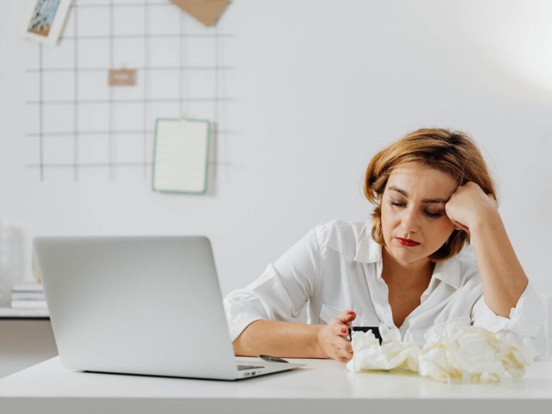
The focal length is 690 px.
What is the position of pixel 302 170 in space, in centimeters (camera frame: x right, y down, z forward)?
(10, -14, 263)

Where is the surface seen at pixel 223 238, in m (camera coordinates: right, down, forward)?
(-0.20, 0.12, 2.65)

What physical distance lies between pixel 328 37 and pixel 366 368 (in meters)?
1.86

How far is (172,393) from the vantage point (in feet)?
2.70

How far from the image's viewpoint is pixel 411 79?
102 inches

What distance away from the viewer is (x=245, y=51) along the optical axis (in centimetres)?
265

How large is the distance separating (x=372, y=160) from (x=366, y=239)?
0.19 meters

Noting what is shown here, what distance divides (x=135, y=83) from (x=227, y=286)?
34.0 inches

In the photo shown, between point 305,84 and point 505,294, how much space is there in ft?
4.91

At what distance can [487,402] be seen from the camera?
0.76m

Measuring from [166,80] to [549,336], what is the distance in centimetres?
165

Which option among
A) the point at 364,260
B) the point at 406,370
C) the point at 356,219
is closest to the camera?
the point at 406,370

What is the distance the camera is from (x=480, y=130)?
256cm

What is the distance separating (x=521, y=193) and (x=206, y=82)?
49.3 inches

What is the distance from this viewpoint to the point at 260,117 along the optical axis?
2.64m

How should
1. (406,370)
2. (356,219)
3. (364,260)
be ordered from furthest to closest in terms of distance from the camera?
1. (356,219)
2. (364,260)
3. (406,370)

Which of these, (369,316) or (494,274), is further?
(369,316)

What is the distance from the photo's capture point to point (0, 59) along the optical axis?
2.74 meters

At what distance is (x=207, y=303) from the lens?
0.87 meters

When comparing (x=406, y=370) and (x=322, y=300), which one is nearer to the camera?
(x=406, y=370)

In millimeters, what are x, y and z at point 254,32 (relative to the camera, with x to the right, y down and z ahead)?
(-83, -667, 2646)

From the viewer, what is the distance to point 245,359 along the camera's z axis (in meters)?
1.18
